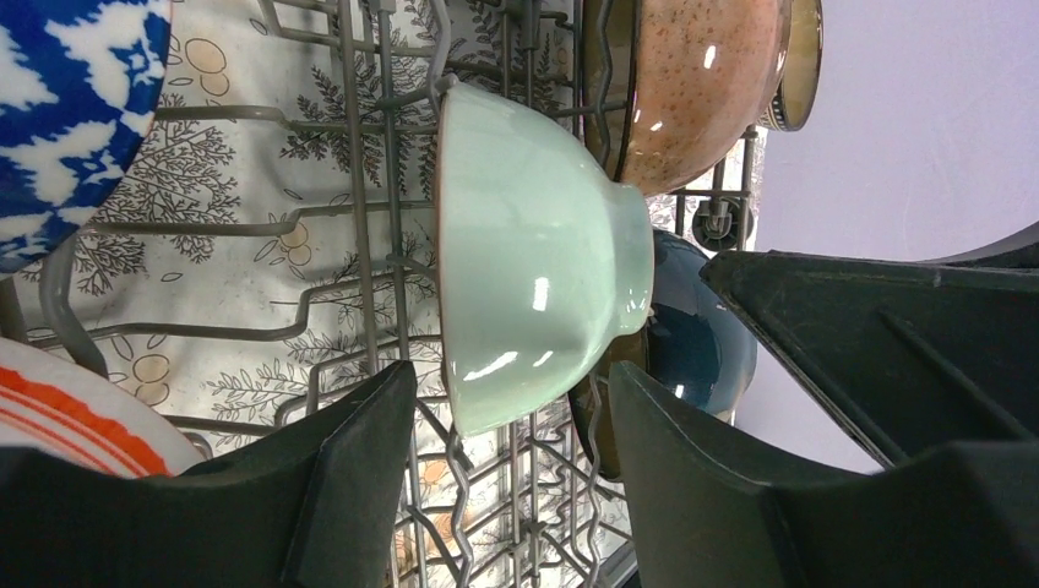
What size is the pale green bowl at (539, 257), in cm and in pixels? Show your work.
True size ≈ 8.9 cm
Edge pixels: (545, 115), (545, 404)
Apparent size = 404 − 115 = 289 px
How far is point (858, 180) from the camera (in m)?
0.572
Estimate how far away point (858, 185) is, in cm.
57.3
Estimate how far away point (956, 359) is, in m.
0.126
